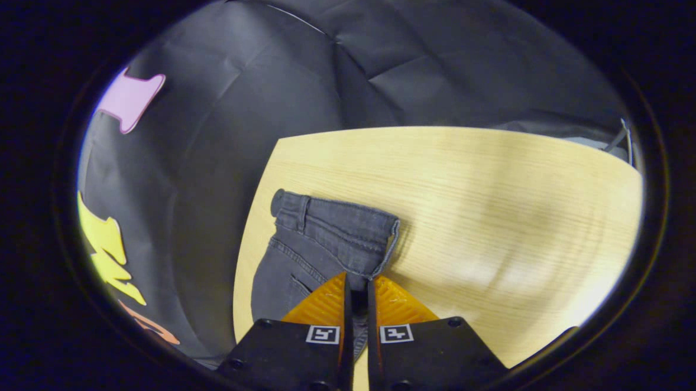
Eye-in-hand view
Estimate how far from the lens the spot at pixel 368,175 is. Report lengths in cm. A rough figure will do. 20 centimetres
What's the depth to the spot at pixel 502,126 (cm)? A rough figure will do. 64 centimetres
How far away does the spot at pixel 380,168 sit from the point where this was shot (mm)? 190 millimetres
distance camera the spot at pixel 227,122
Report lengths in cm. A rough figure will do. 38 centimetres
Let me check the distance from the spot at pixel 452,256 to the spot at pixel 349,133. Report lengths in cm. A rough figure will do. 20 centimetres
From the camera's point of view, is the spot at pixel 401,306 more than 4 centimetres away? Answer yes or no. Yes
